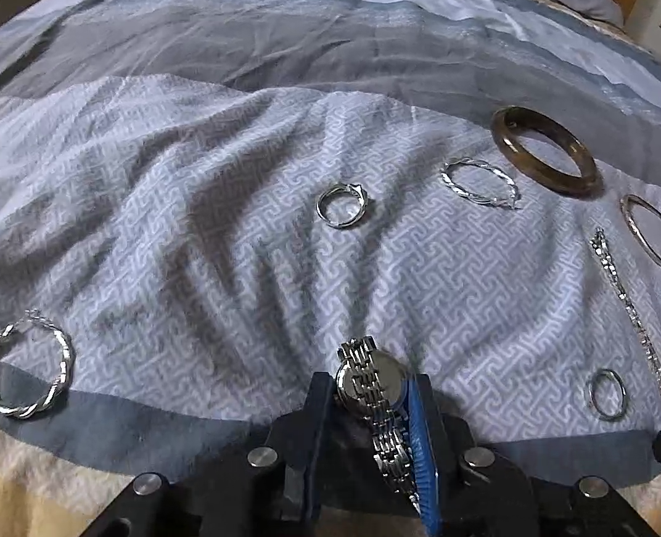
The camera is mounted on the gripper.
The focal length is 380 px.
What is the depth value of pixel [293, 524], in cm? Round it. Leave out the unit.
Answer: 6
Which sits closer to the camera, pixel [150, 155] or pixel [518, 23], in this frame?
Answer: pixel [150, 155]
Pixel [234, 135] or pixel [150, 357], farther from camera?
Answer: pixel [234, 135]
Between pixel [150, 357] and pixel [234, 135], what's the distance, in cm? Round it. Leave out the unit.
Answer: 11
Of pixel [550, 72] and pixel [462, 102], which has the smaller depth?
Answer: pixel [462, 102]
